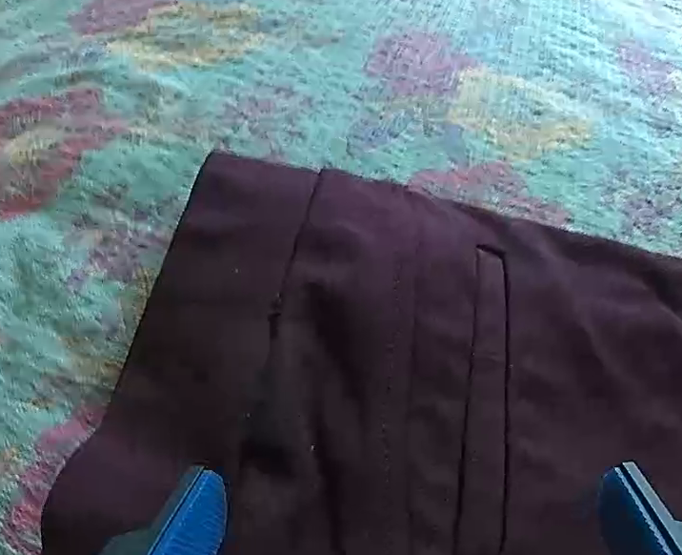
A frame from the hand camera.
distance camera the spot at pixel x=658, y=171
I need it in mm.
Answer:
278 mm.
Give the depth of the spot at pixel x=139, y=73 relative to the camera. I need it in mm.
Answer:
267 mm.
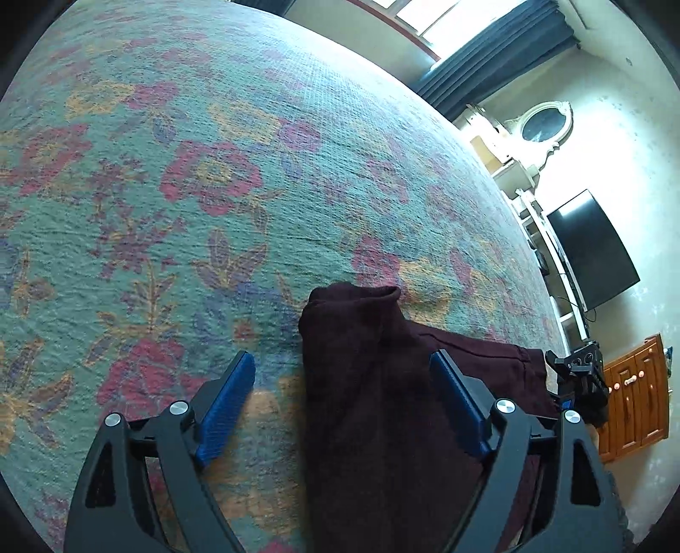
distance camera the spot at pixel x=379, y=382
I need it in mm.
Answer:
139 mm.
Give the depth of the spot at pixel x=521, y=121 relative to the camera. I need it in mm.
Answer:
1744 mm.
